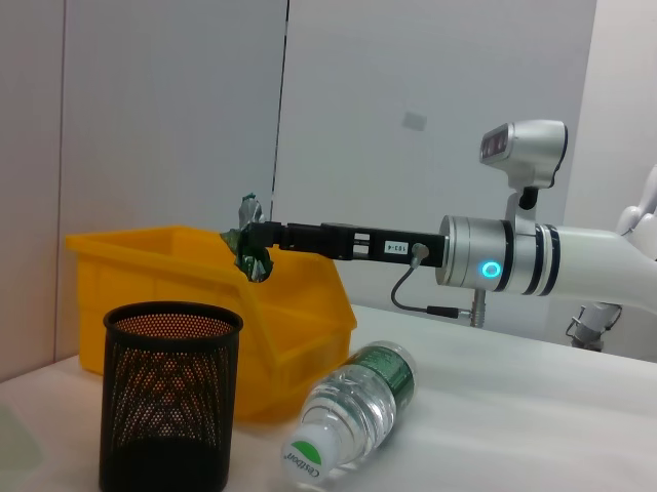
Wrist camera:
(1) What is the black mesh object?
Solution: It is a cylindrical mesh pen holder.
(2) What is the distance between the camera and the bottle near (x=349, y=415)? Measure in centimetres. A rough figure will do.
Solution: 41 centimetres.
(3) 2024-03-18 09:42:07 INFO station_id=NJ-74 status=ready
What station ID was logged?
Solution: NJ-74
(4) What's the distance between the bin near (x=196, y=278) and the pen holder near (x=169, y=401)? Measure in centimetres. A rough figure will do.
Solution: 14 centimetres.
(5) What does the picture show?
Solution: A robot arm holds a crumpled, shiny green and silver item near a yellow bin, with a mesh cup and a plastic bottle on a white table.
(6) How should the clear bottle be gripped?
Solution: Gently around its middle, without squeezing
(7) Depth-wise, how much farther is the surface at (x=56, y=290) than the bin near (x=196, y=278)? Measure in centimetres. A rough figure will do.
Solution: 9 centimetres.
